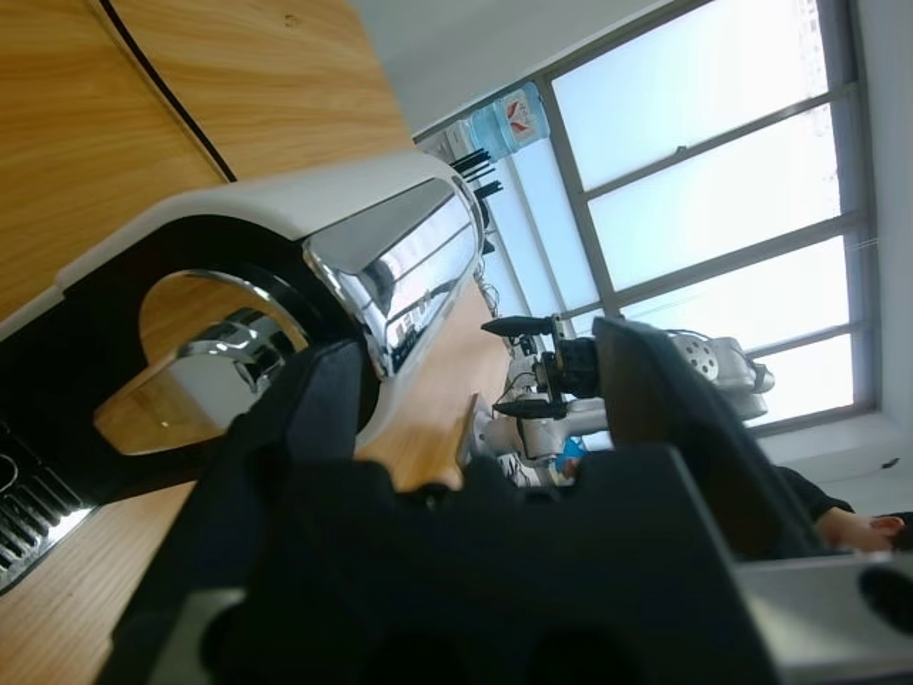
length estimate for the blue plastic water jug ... 367 mm.
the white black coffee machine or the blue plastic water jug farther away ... The blue plastic water jug.
